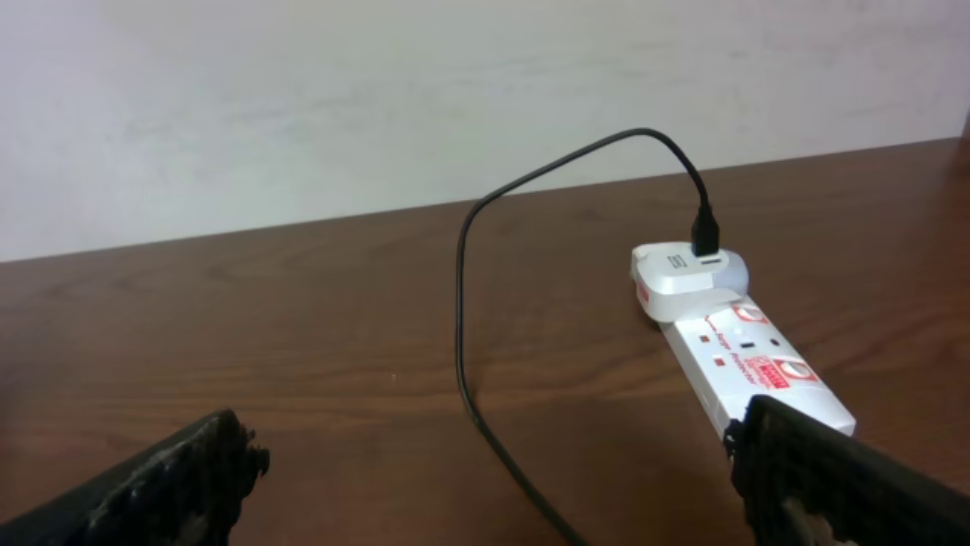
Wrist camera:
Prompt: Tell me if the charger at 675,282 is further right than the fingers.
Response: yes

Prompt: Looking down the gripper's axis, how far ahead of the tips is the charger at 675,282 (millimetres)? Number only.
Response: 217

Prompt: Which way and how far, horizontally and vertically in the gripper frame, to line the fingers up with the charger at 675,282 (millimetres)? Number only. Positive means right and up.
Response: 126, -69

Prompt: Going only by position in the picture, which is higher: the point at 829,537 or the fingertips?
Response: the fingertips

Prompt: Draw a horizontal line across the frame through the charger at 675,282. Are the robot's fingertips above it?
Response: no

